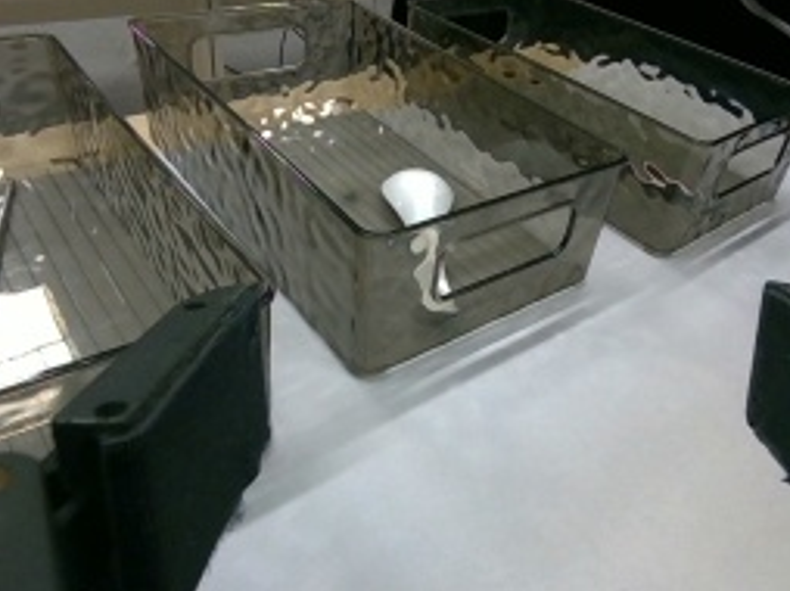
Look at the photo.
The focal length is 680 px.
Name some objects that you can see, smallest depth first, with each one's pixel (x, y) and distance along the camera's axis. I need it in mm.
white plastic spoon: [415, 194]; 383 mm
clear gray plastic basket: [287, 122]; 471 mm

